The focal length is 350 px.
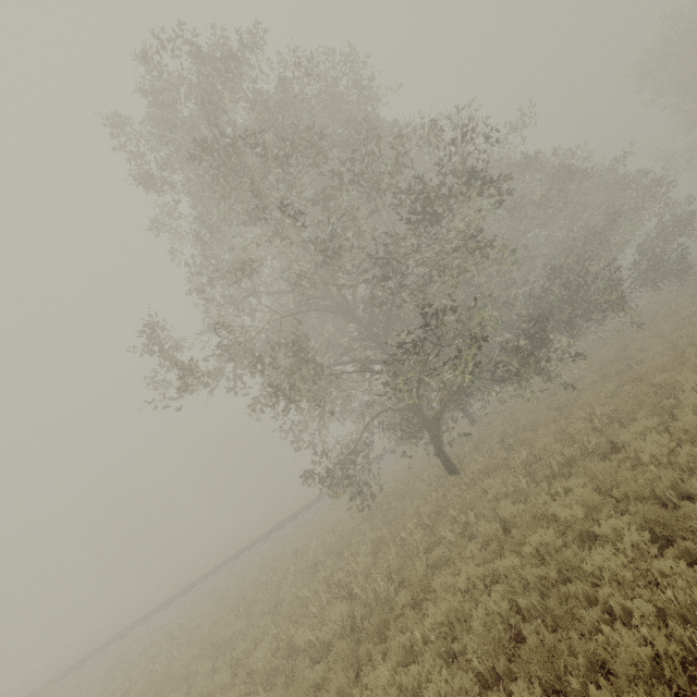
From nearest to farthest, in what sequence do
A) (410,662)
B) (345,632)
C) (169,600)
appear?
(410,662), (345,632), (169,600)

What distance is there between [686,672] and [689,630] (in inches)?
16.1

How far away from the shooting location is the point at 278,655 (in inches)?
328

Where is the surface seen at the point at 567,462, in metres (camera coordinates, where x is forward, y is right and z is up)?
(9.34, 5.88, -3.05)

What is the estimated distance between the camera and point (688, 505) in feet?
17.8

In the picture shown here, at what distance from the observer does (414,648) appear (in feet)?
20.0

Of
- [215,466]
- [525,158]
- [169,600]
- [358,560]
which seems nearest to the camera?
[358,560]

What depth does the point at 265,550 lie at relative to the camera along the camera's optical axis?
21297 mm

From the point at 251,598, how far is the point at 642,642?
13.9 m

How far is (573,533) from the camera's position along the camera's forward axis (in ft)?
21.1

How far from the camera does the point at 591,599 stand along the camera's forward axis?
16.6 feet

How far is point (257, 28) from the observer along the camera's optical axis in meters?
11.2

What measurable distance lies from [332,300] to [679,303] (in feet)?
57.9

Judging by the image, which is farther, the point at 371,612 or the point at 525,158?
the point at 525,158

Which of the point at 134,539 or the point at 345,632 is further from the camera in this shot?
the point at 134,539

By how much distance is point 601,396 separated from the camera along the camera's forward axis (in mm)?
12680

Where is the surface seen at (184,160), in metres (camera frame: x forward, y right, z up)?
(10.54, -4.96, 5.68)

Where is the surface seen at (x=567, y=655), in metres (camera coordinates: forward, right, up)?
(4.39, 2.76, -3.86)

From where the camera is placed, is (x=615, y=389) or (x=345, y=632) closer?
(x=345, y=632)
